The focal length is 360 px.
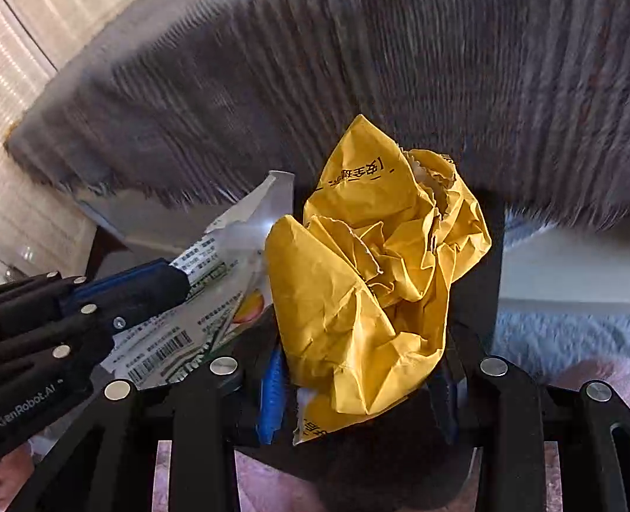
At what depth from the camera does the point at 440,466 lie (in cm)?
15.2

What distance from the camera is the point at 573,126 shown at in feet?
0.397

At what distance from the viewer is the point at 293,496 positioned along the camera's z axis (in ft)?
0.947

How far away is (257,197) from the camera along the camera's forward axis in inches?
6.27

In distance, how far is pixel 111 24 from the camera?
0.412 metres

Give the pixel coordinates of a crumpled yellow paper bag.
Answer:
(372, 283)

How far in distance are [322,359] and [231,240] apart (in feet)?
0.301

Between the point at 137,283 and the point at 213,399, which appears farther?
the point at 137,283

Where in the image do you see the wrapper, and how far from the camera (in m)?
[190,323], 0.155 m

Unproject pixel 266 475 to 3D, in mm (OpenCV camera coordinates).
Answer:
(-50, 207, 294)

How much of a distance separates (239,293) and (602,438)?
146 millimetres

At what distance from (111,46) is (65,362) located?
26.2cm

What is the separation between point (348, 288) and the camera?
0.268 ft

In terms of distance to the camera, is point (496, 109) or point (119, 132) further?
point (119, 132)

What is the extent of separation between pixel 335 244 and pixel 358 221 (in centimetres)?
1.3

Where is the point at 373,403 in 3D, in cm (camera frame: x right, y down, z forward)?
(1.2, 3.4, 7.7)

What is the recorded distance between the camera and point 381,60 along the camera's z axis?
128mm

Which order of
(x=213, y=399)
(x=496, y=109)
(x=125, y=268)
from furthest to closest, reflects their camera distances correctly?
(x=125, y=268) → (x=496, y=109) → (x=213, y=399)

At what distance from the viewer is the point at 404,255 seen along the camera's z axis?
0.088 meters
